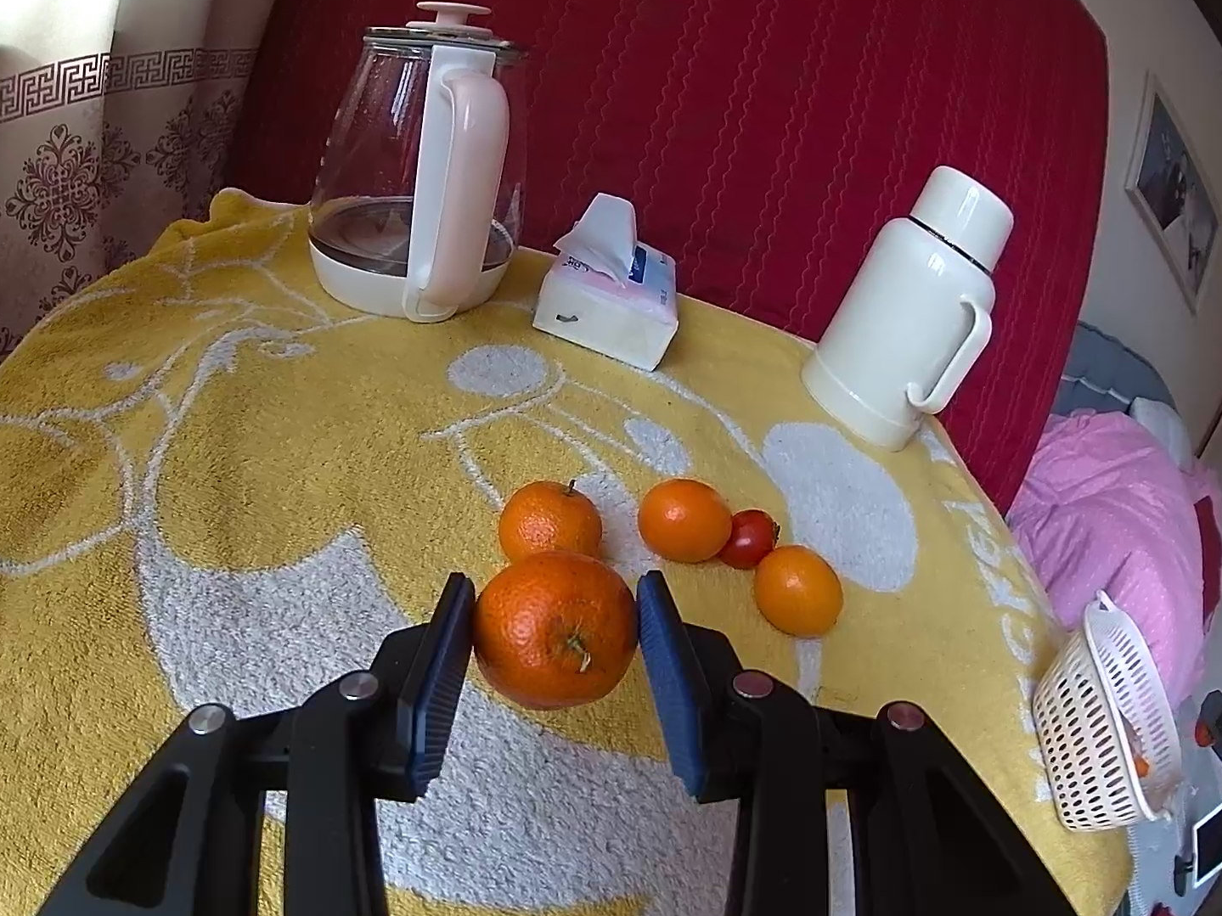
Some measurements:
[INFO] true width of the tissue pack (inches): 3.4
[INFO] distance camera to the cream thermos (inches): 12.9
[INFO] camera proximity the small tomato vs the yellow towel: yellow towel
